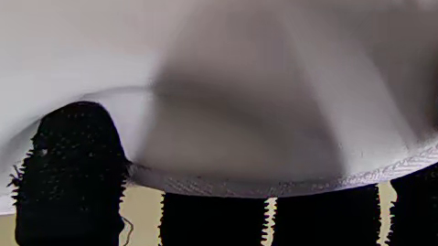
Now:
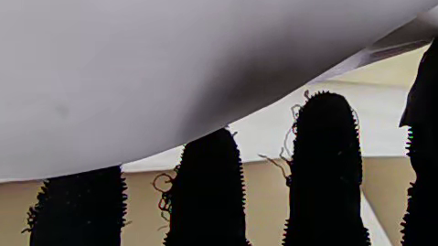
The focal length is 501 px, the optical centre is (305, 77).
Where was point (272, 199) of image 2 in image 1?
hidden
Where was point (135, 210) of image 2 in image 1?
hidden
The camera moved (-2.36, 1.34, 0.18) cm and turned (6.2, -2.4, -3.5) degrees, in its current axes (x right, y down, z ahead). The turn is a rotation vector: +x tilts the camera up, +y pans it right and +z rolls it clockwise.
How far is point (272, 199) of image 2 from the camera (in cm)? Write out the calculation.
Same point in image 1: hidden, so can't triangulate
Estimated depth ~ 32.1 cm
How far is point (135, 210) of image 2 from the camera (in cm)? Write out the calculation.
Same point in image 1: hidden, so can't triangulate
Estimated depth ~ 29.2 cm
